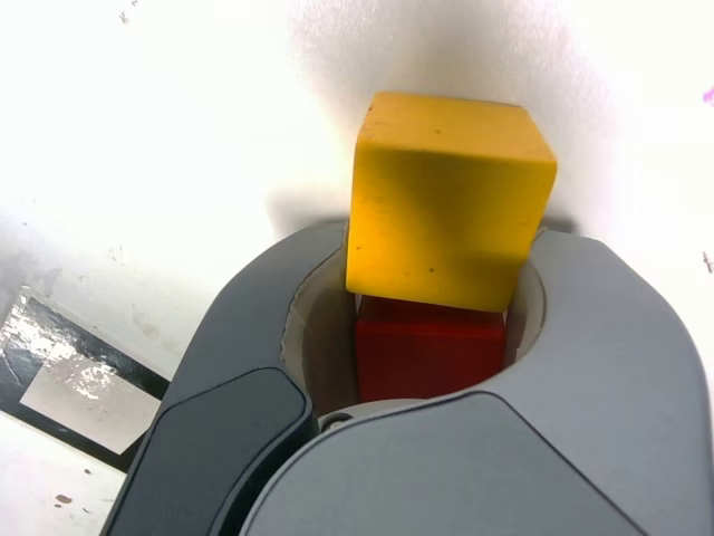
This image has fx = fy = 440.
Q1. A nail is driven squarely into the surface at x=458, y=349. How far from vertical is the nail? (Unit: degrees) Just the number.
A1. 3

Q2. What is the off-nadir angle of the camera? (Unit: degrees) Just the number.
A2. 36

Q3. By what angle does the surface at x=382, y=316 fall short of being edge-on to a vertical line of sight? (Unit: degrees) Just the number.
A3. 11

